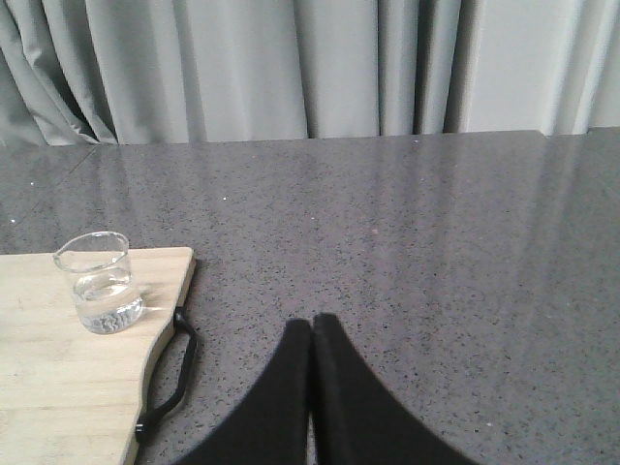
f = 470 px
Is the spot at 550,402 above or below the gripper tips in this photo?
below

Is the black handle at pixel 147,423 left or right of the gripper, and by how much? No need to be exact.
10 centimetres left

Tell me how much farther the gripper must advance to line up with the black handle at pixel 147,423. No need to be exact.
13 centimetres

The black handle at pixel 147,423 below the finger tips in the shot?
yes

